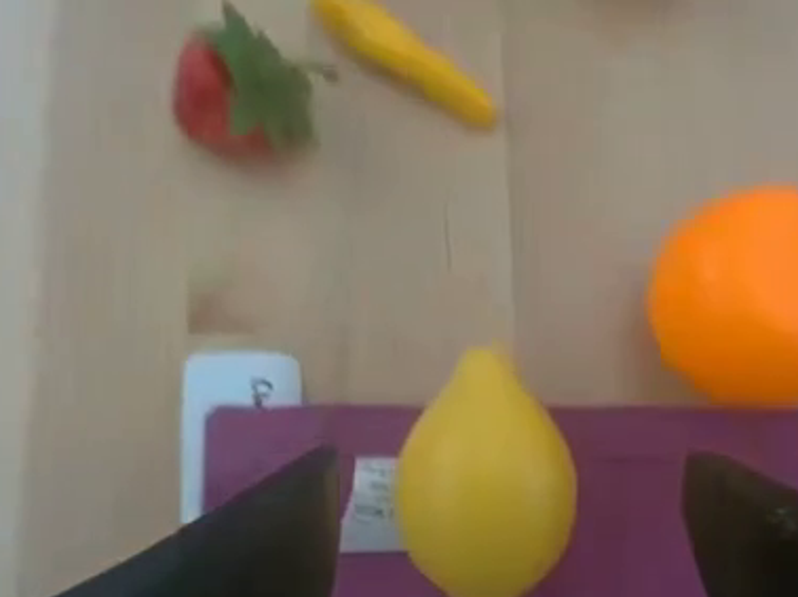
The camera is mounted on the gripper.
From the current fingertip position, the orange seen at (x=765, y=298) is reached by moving 5.7 cm right, 1.9 cm up and 5.0 cm forward.
